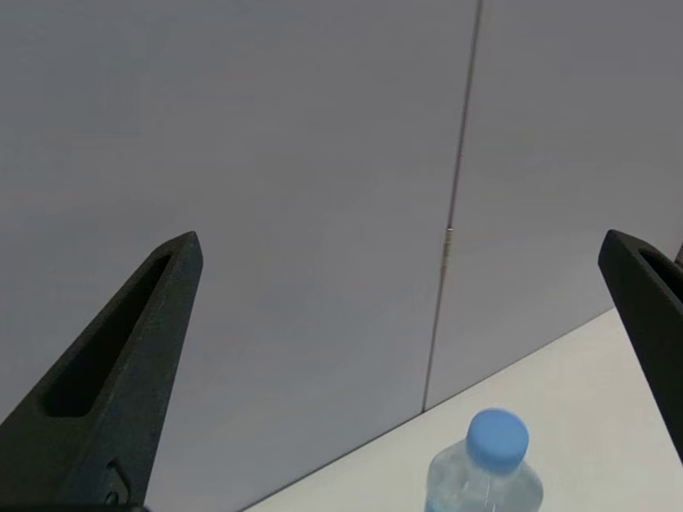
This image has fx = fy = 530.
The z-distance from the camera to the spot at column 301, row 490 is 45 centimetres.
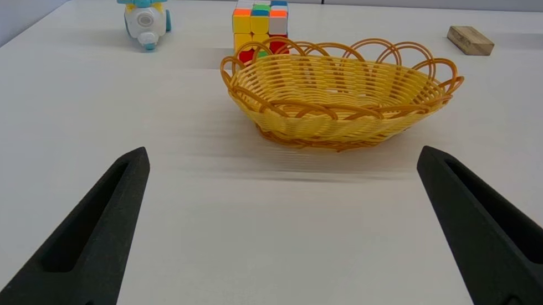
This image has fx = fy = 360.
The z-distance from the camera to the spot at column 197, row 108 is 33 centimetres.
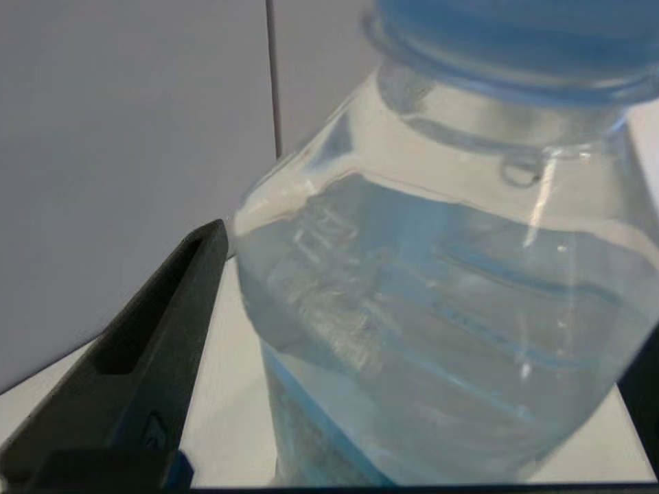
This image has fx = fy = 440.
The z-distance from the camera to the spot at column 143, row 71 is 16 centimetres.
